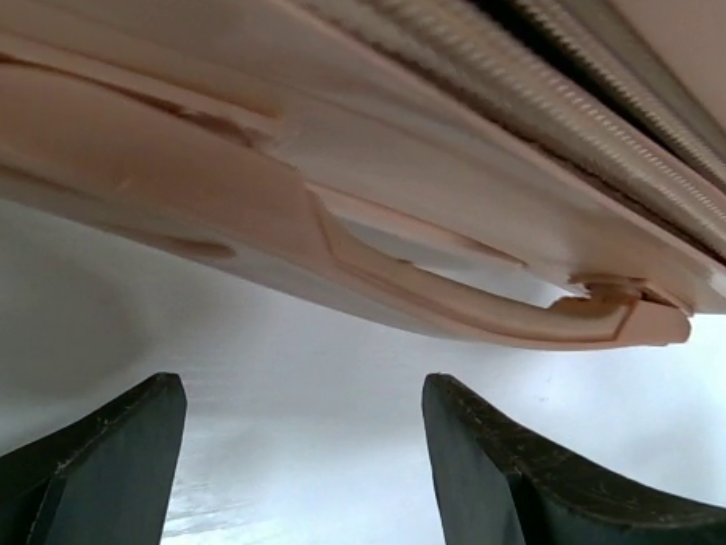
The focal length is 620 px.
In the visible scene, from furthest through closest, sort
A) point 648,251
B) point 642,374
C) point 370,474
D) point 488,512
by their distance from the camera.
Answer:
point 642,374 → point 370,474 → point 648,251 → point 488,512

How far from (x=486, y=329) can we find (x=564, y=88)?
5.9cm

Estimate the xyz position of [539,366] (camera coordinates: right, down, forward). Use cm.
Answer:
(8.1, 4.3, 28.8)

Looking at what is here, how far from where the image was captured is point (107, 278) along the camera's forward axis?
14.5 cm

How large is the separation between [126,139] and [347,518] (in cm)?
16.2

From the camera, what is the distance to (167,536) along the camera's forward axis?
0.15 m

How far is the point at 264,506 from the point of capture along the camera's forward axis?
7.00 inches

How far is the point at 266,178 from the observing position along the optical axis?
0.283 feet

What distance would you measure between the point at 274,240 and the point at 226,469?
10.3cm

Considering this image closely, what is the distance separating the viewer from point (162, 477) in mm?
124

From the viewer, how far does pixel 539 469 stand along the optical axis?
8.6 cm

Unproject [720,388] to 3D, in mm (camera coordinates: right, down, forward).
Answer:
(274, 90, 486)

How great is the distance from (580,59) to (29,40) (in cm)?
6.4

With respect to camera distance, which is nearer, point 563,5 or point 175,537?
point 563,5

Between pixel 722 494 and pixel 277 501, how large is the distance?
0.45m

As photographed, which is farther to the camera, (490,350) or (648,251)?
(490,350)

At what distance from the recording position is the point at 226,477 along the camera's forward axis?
168 millimetres

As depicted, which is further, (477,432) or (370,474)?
(370,474)

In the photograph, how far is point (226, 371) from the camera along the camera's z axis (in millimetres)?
169

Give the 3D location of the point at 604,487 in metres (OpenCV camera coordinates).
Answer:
(0.031, 0.027, 0.079)

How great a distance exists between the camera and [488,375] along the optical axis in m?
0.26

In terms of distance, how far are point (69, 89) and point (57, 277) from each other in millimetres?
77

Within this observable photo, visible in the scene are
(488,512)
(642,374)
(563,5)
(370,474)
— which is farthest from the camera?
(642,374)
